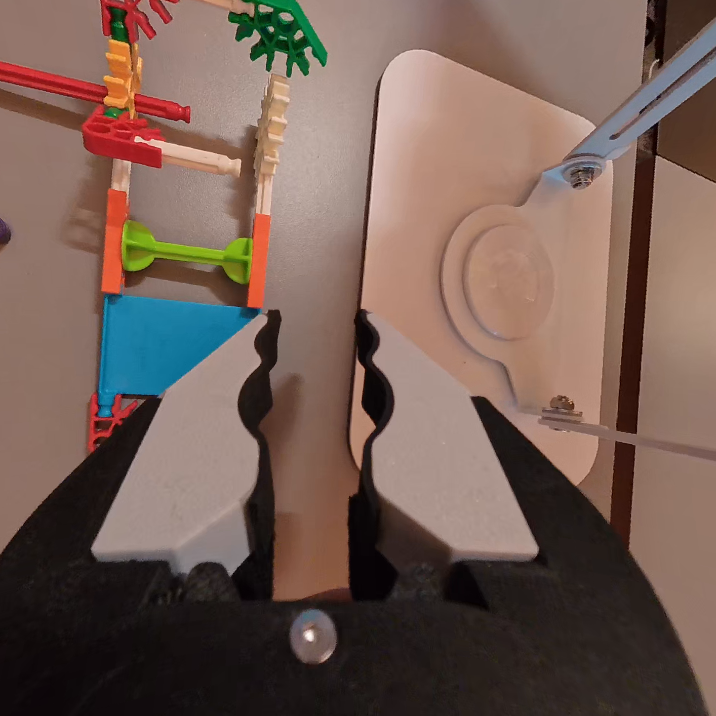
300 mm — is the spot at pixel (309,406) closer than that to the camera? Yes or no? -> Yes.
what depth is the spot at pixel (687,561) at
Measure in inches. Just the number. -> 12.3
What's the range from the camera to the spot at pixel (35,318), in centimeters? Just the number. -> 14.1
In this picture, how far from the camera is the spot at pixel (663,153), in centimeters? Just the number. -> 30.7
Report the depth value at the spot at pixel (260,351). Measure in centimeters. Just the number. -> 11.1
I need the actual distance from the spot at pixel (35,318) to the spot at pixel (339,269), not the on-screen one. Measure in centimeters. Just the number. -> 12.7
